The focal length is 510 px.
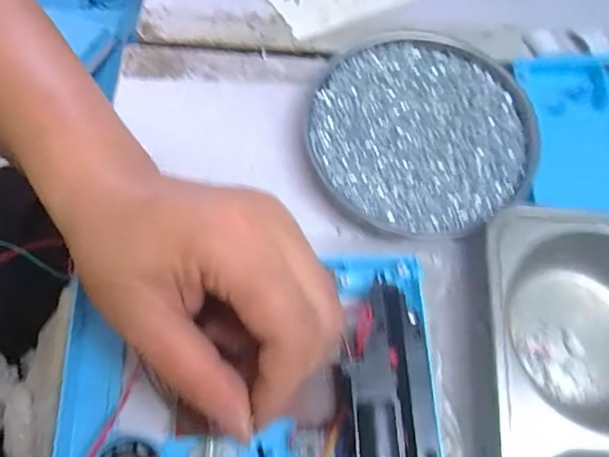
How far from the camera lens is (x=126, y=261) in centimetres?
18.2

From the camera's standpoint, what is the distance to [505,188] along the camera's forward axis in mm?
292

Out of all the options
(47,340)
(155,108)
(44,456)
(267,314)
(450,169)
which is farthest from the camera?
(155,108)

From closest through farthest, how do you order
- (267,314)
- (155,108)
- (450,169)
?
(267,314)
(450,169)
(155,108)

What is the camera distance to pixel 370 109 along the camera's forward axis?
0.313 metres

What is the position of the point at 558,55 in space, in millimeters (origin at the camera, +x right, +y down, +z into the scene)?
(164, -111, 326)

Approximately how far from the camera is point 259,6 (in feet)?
1.150

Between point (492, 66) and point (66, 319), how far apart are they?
0.921ft

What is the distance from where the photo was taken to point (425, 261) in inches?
10.00

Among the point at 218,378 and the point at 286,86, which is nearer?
the point at 218,378

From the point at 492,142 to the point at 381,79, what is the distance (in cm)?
7.9

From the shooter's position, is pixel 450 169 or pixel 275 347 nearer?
pixel 275 347

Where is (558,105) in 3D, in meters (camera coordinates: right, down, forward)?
(0.165, -0.080, 0.328)

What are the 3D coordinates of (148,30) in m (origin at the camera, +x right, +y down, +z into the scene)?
(-0.104, -0.132, 0.337)

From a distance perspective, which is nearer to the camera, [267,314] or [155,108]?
[267,314]

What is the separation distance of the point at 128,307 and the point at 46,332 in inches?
3.23

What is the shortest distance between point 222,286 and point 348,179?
0.478 ft

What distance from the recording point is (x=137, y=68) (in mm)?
334

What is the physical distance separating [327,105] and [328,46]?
5.2cm

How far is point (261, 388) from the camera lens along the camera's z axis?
17.8 centimetres

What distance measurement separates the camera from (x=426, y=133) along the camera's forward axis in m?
0.313

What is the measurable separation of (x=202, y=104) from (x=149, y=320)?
0.622 ft

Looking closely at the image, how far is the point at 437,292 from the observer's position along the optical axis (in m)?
0.255
